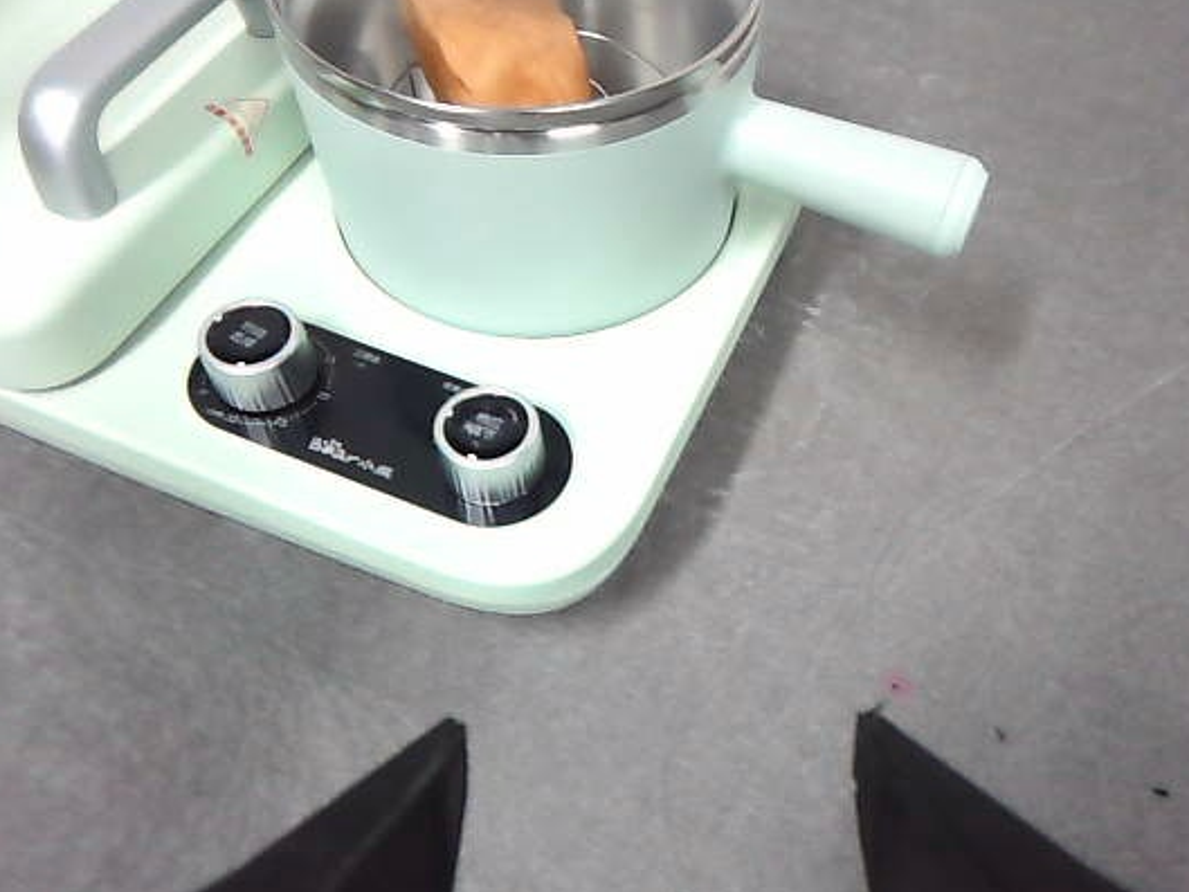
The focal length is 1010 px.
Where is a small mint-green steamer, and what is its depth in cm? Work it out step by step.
Pixel: (563, 219)
Edge pixels: (318, 153), (960, 153)
Size in pixels = 960 − 318 = 642 px
Actual size ≈ 20.5 cm
Distance from the camera = focal length × actual size ÷ size in pixels = 1010 × 20.5 ÷ 642 = 32.3 cm
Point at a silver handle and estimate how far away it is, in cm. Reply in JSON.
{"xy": [64, 99], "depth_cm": 31.3}
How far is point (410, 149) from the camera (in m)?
0.296
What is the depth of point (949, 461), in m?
0.406
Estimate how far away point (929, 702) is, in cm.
35.1
